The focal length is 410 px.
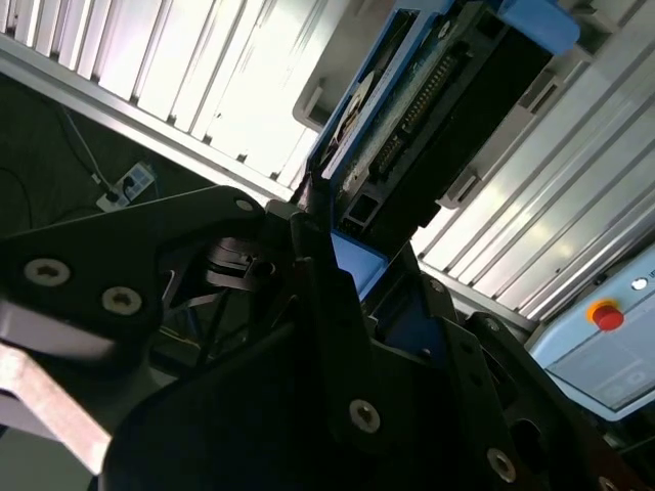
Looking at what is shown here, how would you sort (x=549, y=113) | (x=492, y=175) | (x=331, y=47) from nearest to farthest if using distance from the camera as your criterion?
(x=331, y=47) → (x=549, y=113) → (x=492, y=175)

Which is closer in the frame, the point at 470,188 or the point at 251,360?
the point at 251,360

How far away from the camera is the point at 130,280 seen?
0.07 meters

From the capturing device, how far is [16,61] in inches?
15.29

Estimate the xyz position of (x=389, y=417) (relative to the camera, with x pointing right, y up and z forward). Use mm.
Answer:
(11, -30, 69)

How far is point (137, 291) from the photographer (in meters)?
0.07

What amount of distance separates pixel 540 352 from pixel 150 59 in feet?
1.83

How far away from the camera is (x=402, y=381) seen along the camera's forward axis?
0.09m

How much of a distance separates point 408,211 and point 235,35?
1.075 feet

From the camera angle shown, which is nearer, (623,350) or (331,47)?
(331,47)

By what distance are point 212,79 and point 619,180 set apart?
44.2 cm

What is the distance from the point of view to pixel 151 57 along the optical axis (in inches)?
15.15

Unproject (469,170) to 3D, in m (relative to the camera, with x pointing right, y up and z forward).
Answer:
(0.149, 0.075, 0.421)

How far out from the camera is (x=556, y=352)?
51.3cm

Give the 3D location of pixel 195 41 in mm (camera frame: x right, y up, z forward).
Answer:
(-122, 189, 377)

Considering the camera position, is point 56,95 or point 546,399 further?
point 56,95

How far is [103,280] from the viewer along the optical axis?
0.07 meters

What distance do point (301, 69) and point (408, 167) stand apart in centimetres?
30.8

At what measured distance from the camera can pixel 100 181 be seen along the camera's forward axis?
52.49 inches

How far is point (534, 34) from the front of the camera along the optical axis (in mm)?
95

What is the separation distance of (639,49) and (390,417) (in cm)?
45.9

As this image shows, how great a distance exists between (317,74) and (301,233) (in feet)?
1.03

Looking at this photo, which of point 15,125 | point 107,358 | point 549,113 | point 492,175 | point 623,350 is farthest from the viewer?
point 15,125
